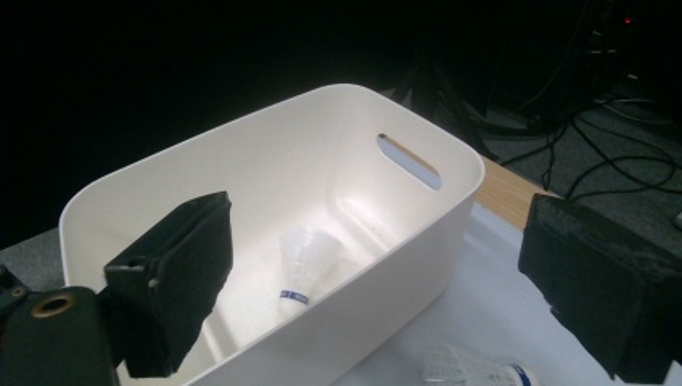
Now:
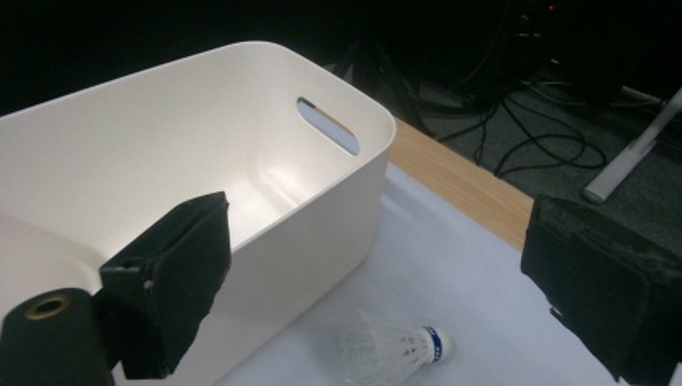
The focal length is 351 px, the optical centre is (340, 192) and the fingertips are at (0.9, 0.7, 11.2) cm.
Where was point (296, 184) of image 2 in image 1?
[372, 213]
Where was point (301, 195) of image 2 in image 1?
[377, 224]
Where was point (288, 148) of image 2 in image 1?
[366, 181]
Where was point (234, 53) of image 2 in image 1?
[320, 97]
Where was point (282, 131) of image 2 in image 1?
[361, 165]
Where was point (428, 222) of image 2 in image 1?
[507, 256]
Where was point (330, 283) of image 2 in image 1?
[412, 315]
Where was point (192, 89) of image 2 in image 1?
[282, 130]
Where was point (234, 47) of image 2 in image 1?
[320, 90]
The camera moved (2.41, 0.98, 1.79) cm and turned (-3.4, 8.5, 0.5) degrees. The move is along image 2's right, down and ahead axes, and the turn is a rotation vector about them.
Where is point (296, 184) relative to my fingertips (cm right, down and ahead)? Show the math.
Match in image 1: (372, 213)
Lens distortion: small
Corrected for the turn = (372, 213) rotated by (3.4, -8.5, -0.5) degrees = (320, 192)
Shift in x = 320 - 296 = 24 px
Pixels from centre = 320 - 340 = -20 px
Depth = (focal length * move right - pixels from centre * move ahead) / shift = (351 * 2.41 - (-20) * 1.79) / 24 = (845.91 - (-35.8)) / 24 = 881.71 / 24 = 36.7 cm
Right of the camera = (x - centre x) * depth / focal length = (296 - 340) * 36.7 / 351 = -4.6 cm
Down from the camera = (y - centre y) * depth / focal length = (184 - 192) * 36.7 / 351 = -0.8 cm
From the fingertips = (right, down, depth) - fingertips = (-4.6, -0.8, 36.7) - (0.9, 0.7, 11.2) = (-5.5, -1.5, 25.5) cm
Between the fingers? no
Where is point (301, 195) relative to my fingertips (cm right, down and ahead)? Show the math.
Match in image 1: (377, 224)
Lens distortion: small
Corrected for the turn = (377, 224) rotated by (3.4, -8.5, -0.5) degrees = (325, 203)
Shift in x = 325 - 301 = 24 px
Pixels from centre = 325 - 340 = -15 px
Depth = (focal length * move right - pixels from centre * move ahead) / shift = (351 * 2.41 - (-15) * 1.79) / 24 = (845.91 - (-26.85)) / 24 = 872.76 / 24 = 36.4 cm
Right of the camera = (x - centre x) * depth / focal length = (301 - 340) * 36.4 / 351 = -4.0 cm
Down from the camera = (y - centre y) * depth / focal length = (195 - 192) * 36.4 / 351 = 0.3 cm
From the fingertips = (right, down, depth) - fingertips = (-4.0, 0.3, 36.4) - (0.9, 0.7, 11.2) = (-4.9, -0.4, 25.2) cm
Between the fingers? no
